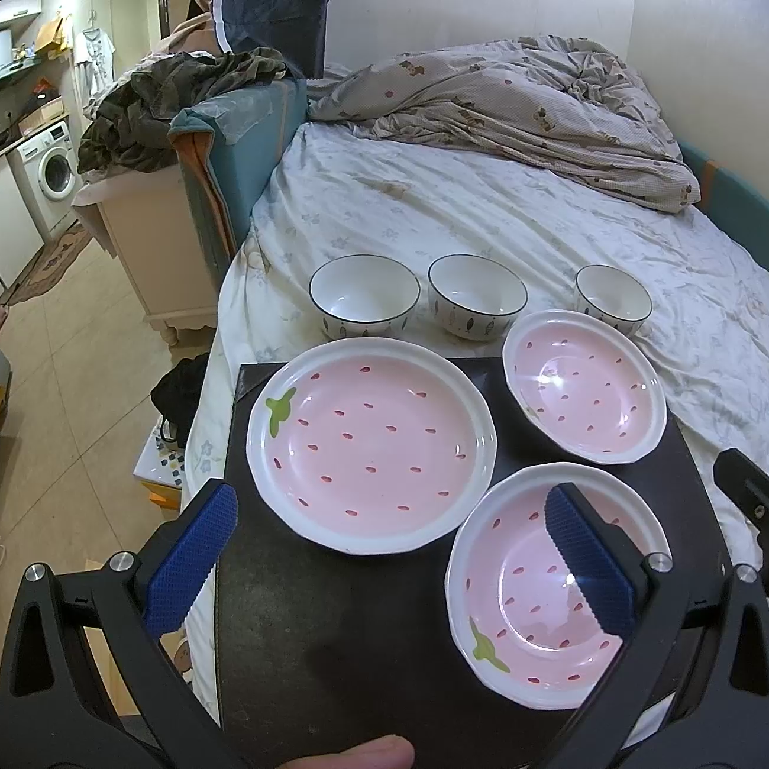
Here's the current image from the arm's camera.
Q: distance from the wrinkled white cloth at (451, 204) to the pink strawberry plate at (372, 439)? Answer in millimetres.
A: 465 mm
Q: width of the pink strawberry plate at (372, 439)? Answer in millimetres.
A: 191 mm
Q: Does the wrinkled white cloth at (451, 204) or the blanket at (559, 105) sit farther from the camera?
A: the blanket
